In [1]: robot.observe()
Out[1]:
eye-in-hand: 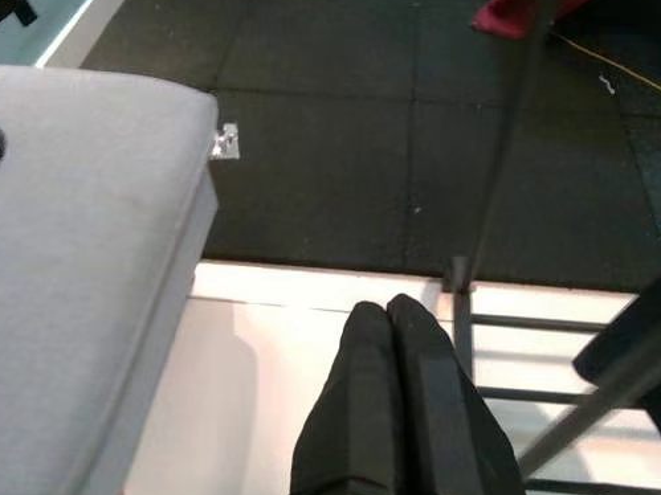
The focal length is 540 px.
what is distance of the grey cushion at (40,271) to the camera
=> ~48.6 centimeters.
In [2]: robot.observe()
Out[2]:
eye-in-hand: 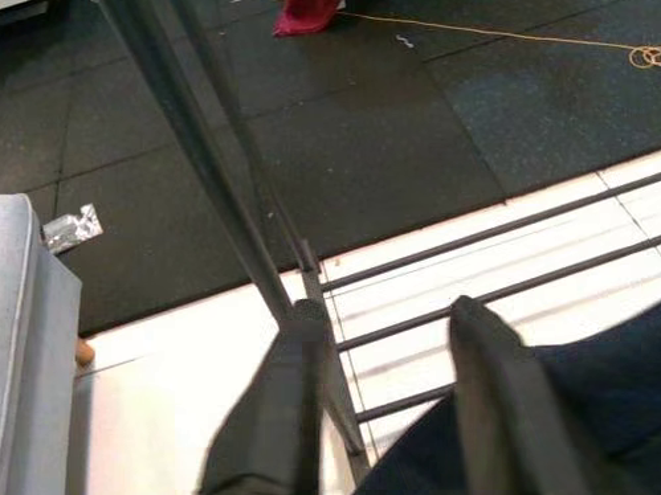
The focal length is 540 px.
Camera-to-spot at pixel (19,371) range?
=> ~61.5 centimeters.
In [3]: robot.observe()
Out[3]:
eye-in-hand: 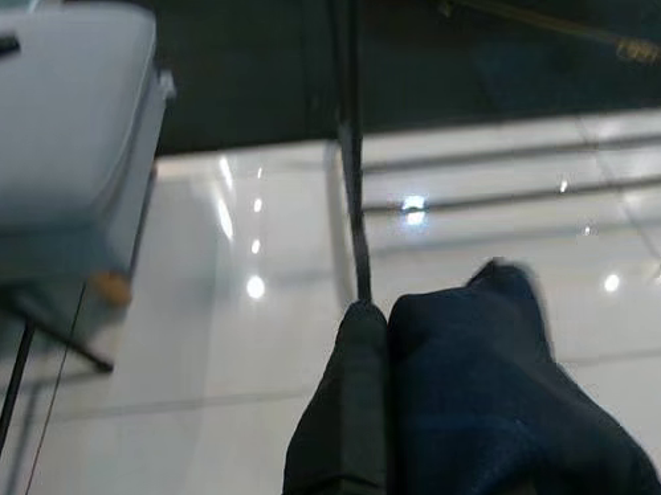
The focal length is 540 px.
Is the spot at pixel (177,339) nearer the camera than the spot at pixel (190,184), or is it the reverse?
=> The spot at pixel (177,339).
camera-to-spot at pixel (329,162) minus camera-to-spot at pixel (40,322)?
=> ~42.1 centimeters.
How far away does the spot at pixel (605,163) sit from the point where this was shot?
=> ~114.7 centimeters.
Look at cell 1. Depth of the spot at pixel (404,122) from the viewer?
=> ~112.2 centimeters.
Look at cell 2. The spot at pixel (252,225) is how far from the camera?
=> ~35.8 centimeters.
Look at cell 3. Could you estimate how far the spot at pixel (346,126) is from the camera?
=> ~107.7 centimeters.
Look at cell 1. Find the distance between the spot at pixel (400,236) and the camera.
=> ~94.6 centimeters.
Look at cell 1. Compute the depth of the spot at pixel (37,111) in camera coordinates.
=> ~61.3 centimeters.
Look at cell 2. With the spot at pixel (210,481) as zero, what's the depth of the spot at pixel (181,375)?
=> ~84.3 centimeters.
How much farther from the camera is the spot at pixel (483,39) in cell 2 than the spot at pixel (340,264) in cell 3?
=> 23.6 centimeters.
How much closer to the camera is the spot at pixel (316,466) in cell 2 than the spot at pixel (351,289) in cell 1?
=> 82.3 centimeters.
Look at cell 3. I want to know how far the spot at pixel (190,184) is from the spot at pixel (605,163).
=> ~90.6 centimeters.
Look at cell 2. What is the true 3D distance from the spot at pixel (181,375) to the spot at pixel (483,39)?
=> ~99.5 centimeters.
